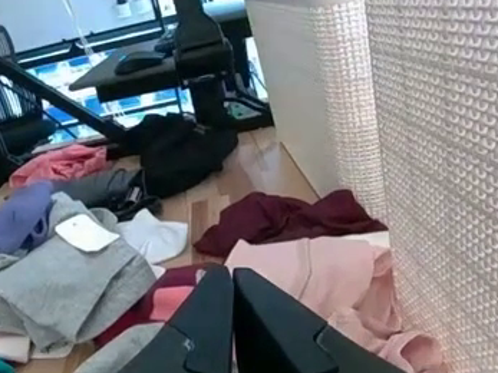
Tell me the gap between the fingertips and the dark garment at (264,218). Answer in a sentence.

From the fingertips, the distance to the dark garment at (264,218) comes to 30.9 centimeters.

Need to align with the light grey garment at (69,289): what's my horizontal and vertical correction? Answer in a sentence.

For the TCP to aim directly at the light grey garment at (69,289), the required in-plane correction is 10.4 centimeters left and 12.4 centimeters down.

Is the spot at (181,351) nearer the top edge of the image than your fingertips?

No.

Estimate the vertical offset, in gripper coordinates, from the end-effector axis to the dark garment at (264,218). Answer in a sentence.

The TCP, moving up or down in the gripper's own frame to center on the dark garment at (264,218), needs to go 10.0 centimeters down.

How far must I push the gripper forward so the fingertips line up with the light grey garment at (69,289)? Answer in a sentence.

Looking down the gripper's axis, the fingertips are behind the light grey garment at (69,289) by 20.6 centimeters.

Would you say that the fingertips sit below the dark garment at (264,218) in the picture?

Yes.

